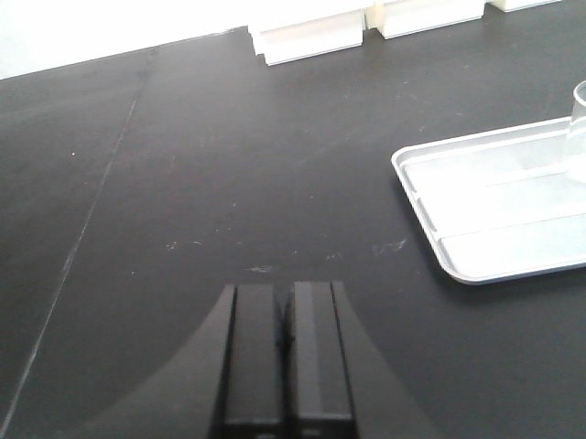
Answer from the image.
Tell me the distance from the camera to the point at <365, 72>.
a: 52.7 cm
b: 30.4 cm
a
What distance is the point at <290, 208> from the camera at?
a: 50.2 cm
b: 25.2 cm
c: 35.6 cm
c
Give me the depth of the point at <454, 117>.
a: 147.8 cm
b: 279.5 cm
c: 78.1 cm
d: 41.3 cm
d
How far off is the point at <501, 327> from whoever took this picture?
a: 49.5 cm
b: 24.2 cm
b
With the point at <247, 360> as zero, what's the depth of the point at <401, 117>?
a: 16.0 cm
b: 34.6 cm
b
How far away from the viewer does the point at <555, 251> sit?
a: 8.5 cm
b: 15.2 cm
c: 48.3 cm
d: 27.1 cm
d
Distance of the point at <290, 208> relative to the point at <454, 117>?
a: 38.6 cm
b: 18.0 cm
b
